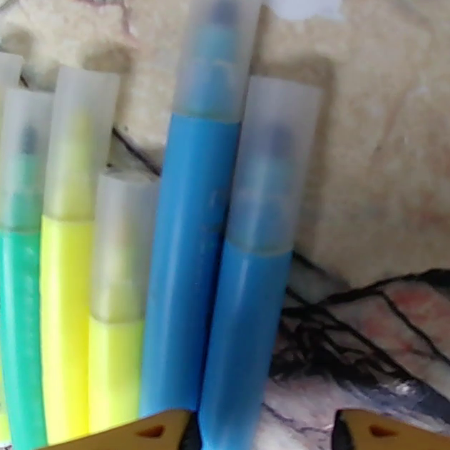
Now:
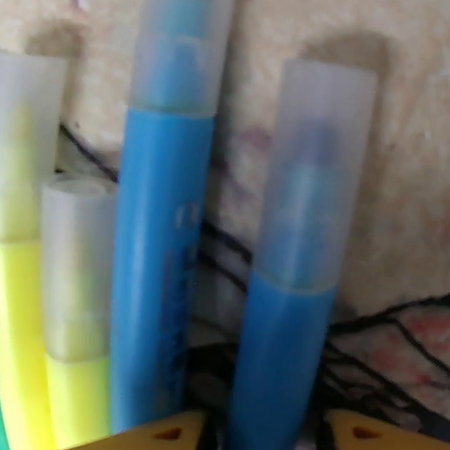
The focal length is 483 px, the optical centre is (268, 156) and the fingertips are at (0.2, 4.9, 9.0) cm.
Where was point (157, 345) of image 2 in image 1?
[187, 308]
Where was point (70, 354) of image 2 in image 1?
[113, 316]
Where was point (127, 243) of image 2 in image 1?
[167, 221]
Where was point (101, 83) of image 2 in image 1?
[147, 95]
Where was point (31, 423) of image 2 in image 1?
[67, 388]
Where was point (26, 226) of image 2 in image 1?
[81, 208]
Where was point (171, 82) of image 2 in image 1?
[208, 95]
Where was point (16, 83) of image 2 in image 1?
[78, 92]
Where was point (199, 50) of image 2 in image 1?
[229, 70]
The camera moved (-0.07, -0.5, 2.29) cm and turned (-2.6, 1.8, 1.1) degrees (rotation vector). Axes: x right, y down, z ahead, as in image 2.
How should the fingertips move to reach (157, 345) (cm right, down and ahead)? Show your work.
In image 1: (187, 308)
Lens distortion: too large to triangulate
Estimated depth ~ 7.9 cm
Right of the camera ~ -2.0 cm
Down from the camera ~ 3.4 cm
Offset = (right, down, depth) - fingertips = (-2.0, 3.4, 7.9) - (0.2, 4.9, 9.0) = (-2.2, -1.5, -1.1) cm
Between the fingers? no
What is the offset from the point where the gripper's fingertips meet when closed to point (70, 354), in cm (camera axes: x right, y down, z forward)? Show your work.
In image 1: (113, 316)
Lens distortion: too large to triangulate
Estimated depth ~ 8.3 cm
Right of the camera ~ -3.9 cm
Down from the camera ~ 3.9 cm
Offset = (right, down, depth) - fingertips = (-3.9, 3.9, 8.3) - (0.2, 4.9, 9.0) = (-4.1, -1.0, -0.7) cm
Between the fingers? maybe
